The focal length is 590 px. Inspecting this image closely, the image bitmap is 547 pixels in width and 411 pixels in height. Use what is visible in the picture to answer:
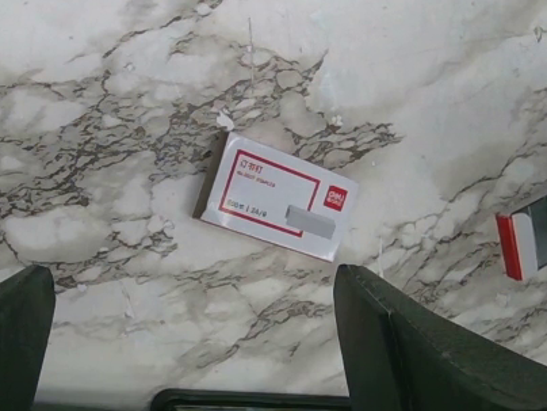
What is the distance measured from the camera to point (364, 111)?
0.923 ft

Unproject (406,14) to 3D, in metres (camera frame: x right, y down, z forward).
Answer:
(0.063, -0.091, 0.285)

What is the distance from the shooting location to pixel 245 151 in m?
0.24

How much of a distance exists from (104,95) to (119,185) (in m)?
0.04

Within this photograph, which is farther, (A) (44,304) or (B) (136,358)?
(B) (136,358)

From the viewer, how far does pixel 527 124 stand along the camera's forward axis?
0.33 m

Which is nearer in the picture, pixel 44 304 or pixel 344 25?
pixel 44 304

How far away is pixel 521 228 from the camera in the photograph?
322 millimetres

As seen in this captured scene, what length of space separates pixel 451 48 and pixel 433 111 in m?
0.03

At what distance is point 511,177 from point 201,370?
0.20 m

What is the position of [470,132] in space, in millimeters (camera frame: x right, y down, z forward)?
(101, -38, 311)

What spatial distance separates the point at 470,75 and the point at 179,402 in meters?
0.21

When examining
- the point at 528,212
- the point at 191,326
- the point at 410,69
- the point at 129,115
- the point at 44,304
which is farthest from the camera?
the point at 528,212

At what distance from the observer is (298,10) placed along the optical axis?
0.852 ft

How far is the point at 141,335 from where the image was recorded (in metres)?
0.25

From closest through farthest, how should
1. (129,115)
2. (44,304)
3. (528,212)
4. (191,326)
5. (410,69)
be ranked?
(44,304), (129,115), (191,326), (410,69), (528,212)

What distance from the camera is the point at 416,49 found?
29.0cm

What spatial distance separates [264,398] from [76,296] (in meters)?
0.10

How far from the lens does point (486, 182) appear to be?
32.1 centimetres

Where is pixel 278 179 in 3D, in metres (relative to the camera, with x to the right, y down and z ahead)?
(0.001, -0.011, 0.254)

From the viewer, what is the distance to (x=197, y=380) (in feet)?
0.86

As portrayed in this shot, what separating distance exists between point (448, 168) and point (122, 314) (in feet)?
0.58

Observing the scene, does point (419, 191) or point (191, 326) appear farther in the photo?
point (419, 191)
